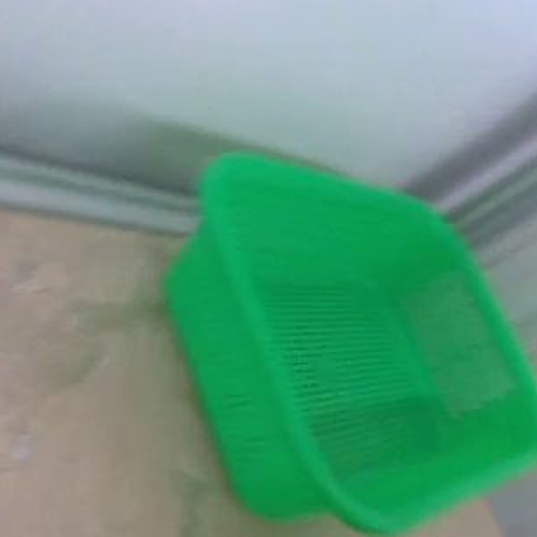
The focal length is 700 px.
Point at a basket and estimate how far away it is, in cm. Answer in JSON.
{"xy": [365, 379], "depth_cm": 63.1}
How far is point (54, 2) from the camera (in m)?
0.426
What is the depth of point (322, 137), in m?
0.663
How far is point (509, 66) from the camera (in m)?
0.660
